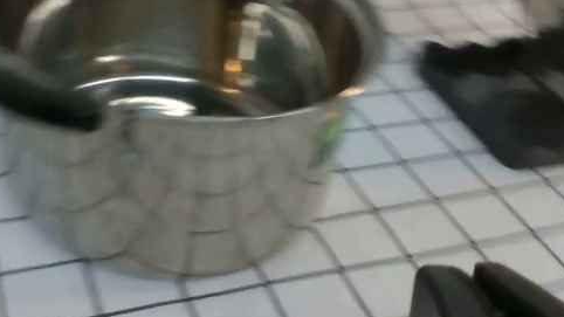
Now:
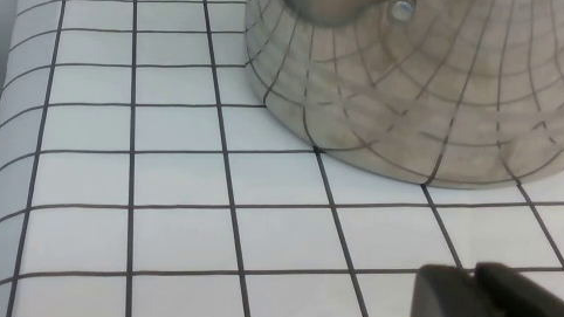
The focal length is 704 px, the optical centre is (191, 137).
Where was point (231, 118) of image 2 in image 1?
[0, 236]
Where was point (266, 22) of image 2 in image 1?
[20, 150]
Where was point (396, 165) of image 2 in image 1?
[152, 268]
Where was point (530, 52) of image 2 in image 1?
[242, 174]
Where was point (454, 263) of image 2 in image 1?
out of view
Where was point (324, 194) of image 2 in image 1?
[94, 305]
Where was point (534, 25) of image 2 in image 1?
[240, 156]
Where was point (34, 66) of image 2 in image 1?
out of view
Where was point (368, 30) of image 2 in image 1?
[107, 167]
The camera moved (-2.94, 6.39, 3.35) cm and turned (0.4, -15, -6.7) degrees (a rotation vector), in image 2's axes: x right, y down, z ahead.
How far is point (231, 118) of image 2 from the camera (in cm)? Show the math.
In image 1: (0, 236)
Lens distortion: small
With the camera's turn undone = (0, 236) rotated by (-0.4, 15, 6.7) degrees = (178, 226)
Disparity in y = 226 - 118 = 108 px
Pixels from centre = 226 - 137 = 89 px
Depth = (focal length * move down - pixels from centre * move ahead) / disparity = (704 * 6.39 - 89 * 3.35) / 108 = (4498.56 - 298.15) / 108 = 4200.41 / 108 = 38.9 cm
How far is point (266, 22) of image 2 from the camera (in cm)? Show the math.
In image 1: (20, 150)
Lens distortion: small
With the camera's turn undone = (20, 150) rotated by (-0.4, 15, 6.7) degrees = (207, 146)
Disparity in y = 146 - 22 = 124 px
Pixels from centre = 146 - 137 = 9 px
Depth = (focal length * move down - pixels from centre * move ahead) / disparity = (704 * 6.39 - 9 * 3.35) / 124 = (4498.56 - 30.15) / 124 = 4468.41 / 124 = 36.0 cm
